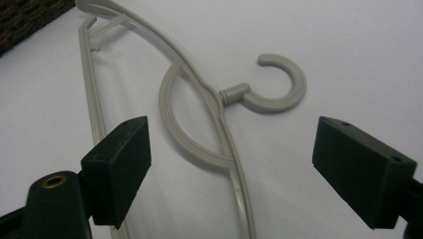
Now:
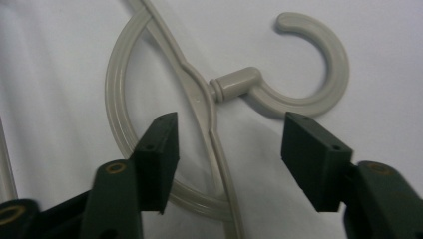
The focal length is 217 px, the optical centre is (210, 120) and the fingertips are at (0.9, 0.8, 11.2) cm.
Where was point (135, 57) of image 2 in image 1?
[174, 85]
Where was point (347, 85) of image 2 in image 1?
[306, 90]
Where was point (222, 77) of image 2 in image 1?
[226, 89]
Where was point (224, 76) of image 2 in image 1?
[228, 88]
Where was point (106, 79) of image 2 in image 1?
[159, 97]
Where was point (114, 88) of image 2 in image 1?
[164, 101]
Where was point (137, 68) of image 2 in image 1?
[175, 91]
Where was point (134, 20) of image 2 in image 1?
[174, 65]
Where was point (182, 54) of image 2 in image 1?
[202, 80]
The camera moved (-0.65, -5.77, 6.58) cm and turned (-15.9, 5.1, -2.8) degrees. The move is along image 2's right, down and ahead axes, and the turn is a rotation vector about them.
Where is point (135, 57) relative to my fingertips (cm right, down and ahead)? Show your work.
Match in image 1: (174, 85)
Lens distortion: small
Without the rotation = (174, 85) rotated by (15.9, -5.1, 2.8) degrees = (153, 15)
Shift in y = 15 - 57 = -42 px
Pixels from centre = 15 - 120 = -105 px
Depth = (focal length · move down - pixels from centre · move ahead) / shift = (217 · (-5.77) - (-105) · 6.58) / (-42) = (-1252.09 - (-690.9)) / (-42) = -561.19 / (-42) = 13.4 cm
Right of the camera = (x - centre x) · depth / focal length = (135 - 210) · 13.4 / 217 = -4.6 cm
Down from the camera = (y - centre y) · depth / focal length = (57 - 120) · 13.4 / 217 = -3.9 cm
Offset = (right, down, depth) - fingertips = (-4.6, -3.9, 13.4) - (0.9, 0.8, 11.2) = (-5.5, -4.7, 2.2) cm
Between the fingers? no
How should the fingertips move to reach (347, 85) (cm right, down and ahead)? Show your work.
Match in image 1: (306, 90)
Lens distortion: small
Without the rotation = (306, 90) rotated by (15.9, -5.1, 2.8) degrees = (293, 31)
Shift in x = 293 - 347 = -54 px
Pixels from centre = 293 - 210 = 83 px
Depth = (focal length · move right - pixels from centre · move ahead) / shift = (217 · (-0.65) - 83 · 6.58) / (-54) = (-141.05 - 546.14) / (-54) = -687.19 / (-54) = 12.7 cm
Right of the camera = (x - centre x) · depth / focal length = (347 - 210) · 12.7 / 217 = 8.0 cm
Down from the camera = (y - centre y) · depth / focal length = (85 - 120) · 12.7 / 217 = -2.0 cm
Offset = (right, down, depth) - fingertips = (8.0, -2.0, 12.7) - (0.9, 0.8, 11.2) = (7.1, -2.8, 1.5) cm
Between the fingers? no
